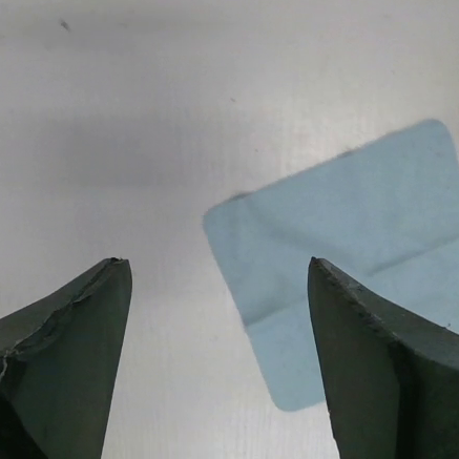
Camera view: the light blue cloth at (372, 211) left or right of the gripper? From what I can see, right.
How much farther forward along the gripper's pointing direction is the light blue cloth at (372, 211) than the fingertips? Approx. 8.0 cm.
